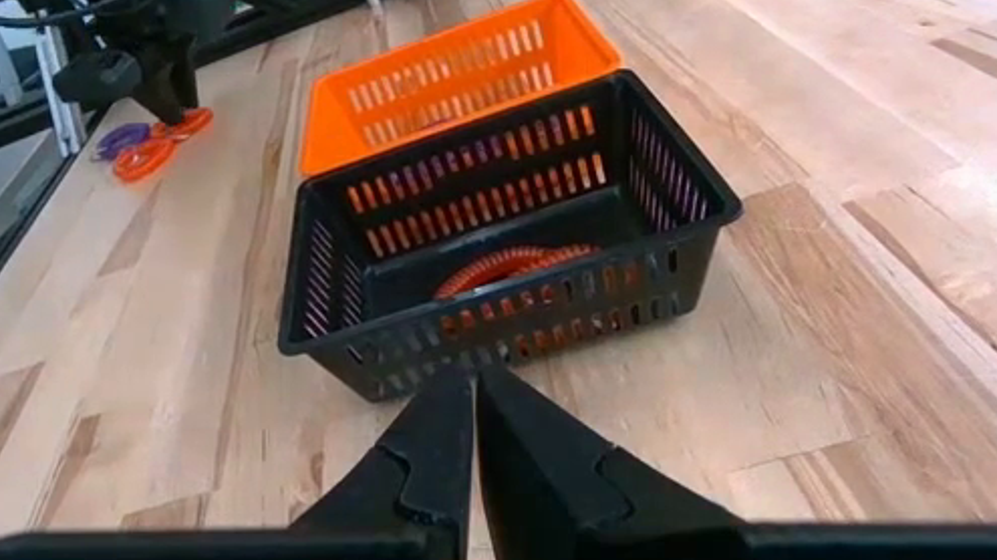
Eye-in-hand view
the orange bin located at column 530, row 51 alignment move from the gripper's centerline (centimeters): 5.6 to the right and 4.6 up
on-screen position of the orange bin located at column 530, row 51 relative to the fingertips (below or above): above
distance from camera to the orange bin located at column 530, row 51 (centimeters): 37.6
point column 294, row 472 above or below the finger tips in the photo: below
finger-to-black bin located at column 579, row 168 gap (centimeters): 21.0
